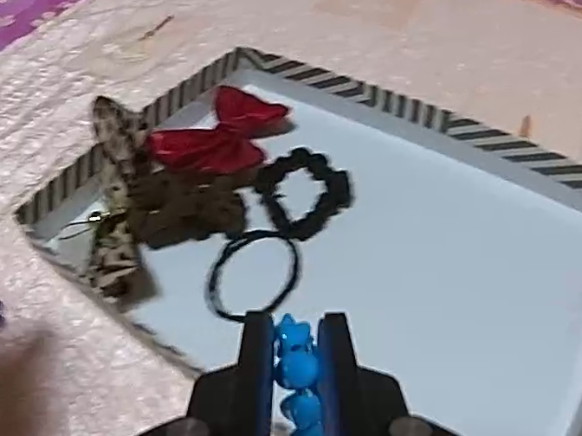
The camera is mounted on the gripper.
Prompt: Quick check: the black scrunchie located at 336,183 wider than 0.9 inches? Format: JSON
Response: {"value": true}

